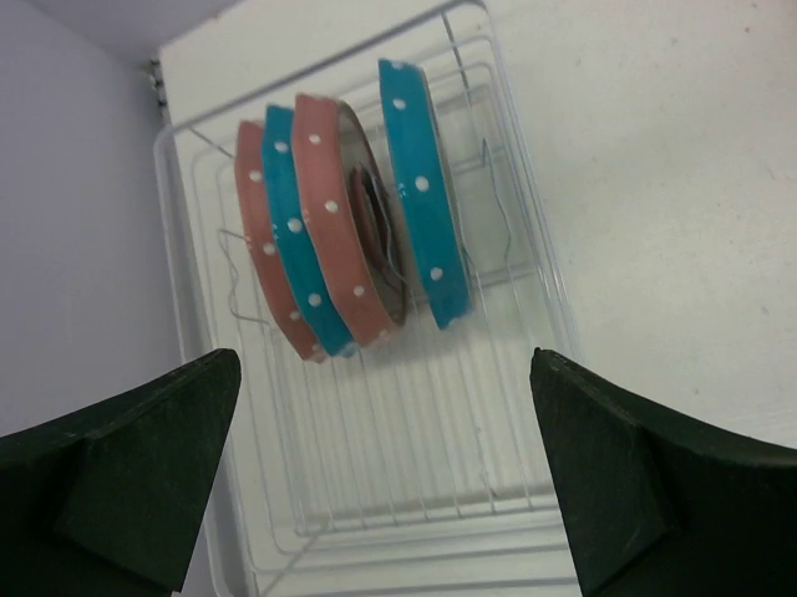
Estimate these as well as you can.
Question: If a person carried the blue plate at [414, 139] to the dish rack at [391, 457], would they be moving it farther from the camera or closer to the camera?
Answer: farther

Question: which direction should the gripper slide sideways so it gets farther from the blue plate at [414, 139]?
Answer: left

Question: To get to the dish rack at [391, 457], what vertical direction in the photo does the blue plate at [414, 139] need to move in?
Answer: down

